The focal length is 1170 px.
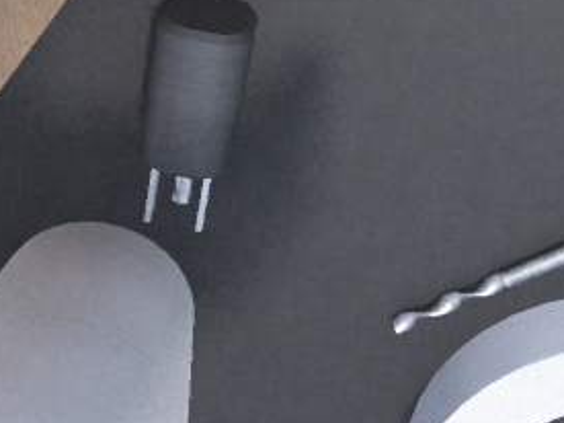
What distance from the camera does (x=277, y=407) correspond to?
0.345 metres

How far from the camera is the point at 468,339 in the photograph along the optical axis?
1.080 ft

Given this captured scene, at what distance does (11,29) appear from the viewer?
0.664 feet

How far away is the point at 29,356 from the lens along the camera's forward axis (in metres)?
0.254

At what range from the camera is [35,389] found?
0.243 metres

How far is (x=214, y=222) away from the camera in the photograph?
12.46 inches
